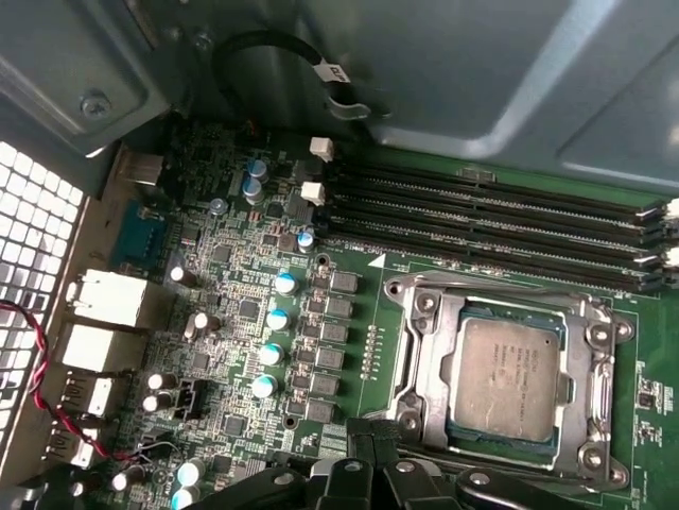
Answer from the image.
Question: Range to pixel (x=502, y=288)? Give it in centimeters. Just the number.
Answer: 17.1

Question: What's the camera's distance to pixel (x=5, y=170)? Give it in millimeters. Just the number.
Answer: 114

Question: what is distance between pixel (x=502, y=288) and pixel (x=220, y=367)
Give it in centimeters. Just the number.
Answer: 11.9

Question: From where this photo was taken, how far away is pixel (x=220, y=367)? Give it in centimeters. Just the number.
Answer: 17.0

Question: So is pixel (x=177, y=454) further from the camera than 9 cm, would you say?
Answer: Yes.

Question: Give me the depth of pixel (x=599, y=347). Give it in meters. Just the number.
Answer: 0.164

